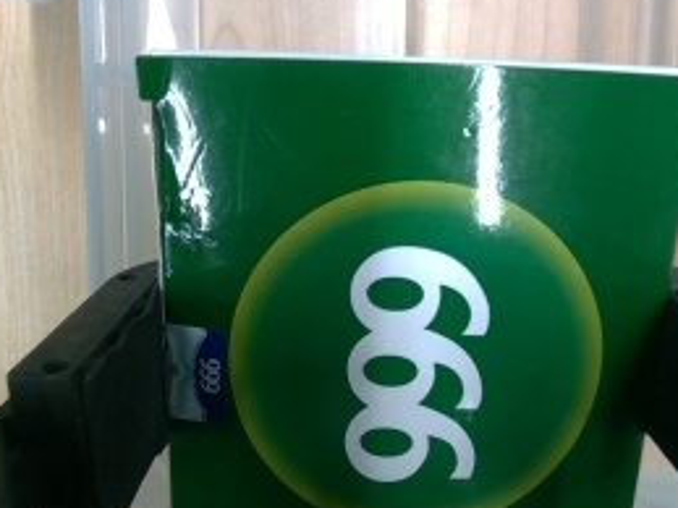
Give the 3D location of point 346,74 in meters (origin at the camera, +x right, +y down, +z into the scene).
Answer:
(0.001, -0.024, 0.076)

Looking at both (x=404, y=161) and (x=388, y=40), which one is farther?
(x=388, y=40)

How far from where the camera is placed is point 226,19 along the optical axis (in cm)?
20.2

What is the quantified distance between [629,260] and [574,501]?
0.039 m

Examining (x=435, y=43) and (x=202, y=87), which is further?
(x=435, y=43)

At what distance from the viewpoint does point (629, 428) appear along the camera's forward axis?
86 millimetres

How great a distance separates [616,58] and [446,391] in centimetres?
18.7

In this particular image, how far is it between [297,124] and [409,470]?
54mm

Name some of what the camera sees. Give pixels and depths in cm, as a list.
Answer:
- glossy green box (422, 307): 8.1 cm

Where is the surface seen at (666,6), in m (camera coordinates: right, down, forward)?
(0.126, -0.095, 0.215)

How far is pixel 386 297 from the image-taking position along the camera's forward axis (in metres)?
0.081

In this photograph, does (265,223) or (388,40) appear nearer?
(265,223)

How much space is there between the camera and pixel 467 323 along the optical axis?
81 millimetres

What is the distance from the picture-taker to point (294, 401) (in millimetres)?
85

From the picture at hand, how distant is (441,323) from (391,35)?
0.508 feet

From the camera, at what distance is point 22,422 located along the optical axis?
64 mm

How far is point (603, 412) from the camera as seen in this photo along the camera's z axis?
8.5 centimetres

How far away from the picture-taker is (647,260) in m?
0.081
